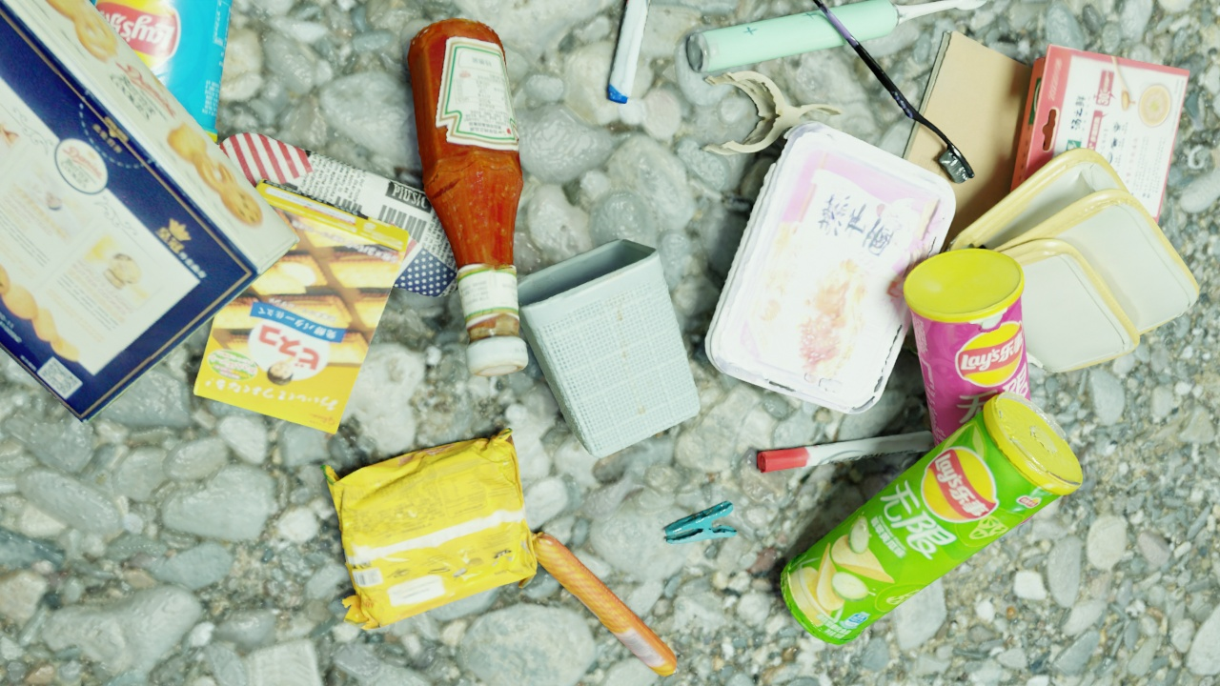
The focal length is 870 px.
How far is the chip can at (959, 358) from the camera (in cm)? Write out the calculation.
Edges: (937, 254), (971, 418)
True size across the view ≈ 11.7 cm
Size in pixels = √((971 − 937)² + (418 − 254)²) = 167 px
Distance from the camera = focal length × true size / size in pixels = 870 × 11.7 / 167 = 61.0 cm
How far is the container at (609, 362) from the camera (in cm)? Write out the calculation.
Edges: (577, 255), (650, 437)
True size across the view ≈ 12.6 cm
Size in pixels = √((650 − 577)² + (437 − 255)²) = 196 px
Distance from the camera = focal length × true size / size in pixels = 870 × 12.6 / 196 = 55.9 cm
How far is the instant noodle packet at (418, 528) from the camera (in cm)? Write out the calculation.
Edges: (343, 549), (525, 510)
True size across the view ≈ 12.2 cm
Size in pixels = √((525 − 343)² + (549 − 510)²) = 186 px
Distance from the camera = focal length × true size / size in pixels = 870 × 12.2 / 186 = 57.1 cm
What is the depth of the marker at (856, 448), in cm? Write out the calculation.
Edges: (756, 462), (933, 439)
True size across the view ≈ 13.5 cm
Size in pixels = √((933 − 756)² + (462 − 439)²) = 178 px
Distance from the camera = focal length × true size / size in pixels = 870 × 13.5 / 178 = 66.0 cm
